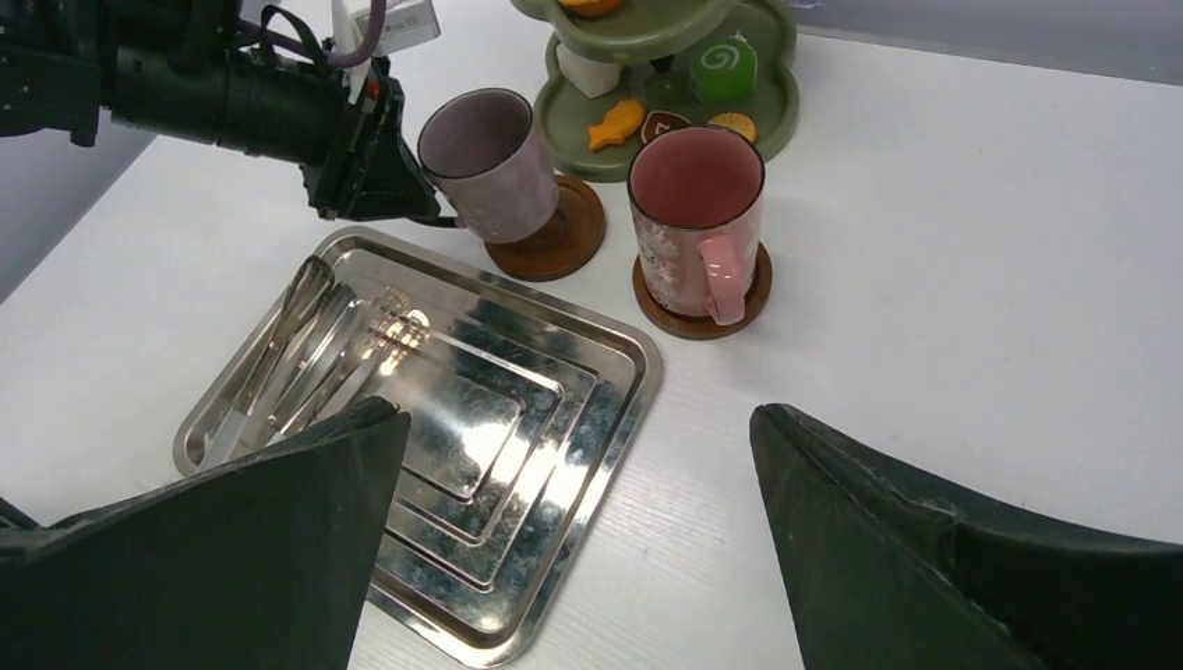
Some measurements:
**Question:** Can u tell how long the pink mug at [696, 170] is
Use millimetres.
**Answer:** around 132 millimetres

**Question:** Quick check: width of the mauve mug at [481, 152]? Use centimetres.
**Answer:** My estimate is 7.8 centimetres.

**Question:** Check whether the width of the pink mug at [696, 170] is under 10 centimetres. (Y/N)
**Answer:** Y

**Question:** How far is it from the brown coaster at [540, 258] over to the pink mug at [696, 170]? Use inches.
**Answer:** 6.5 inches or so.

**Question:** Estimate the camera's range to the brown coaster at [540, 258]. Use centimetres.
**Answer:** 51.1 centimetres from the camera.

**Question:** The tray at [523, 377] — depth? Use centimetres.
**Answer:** Estimated at 47.1 centimetres.

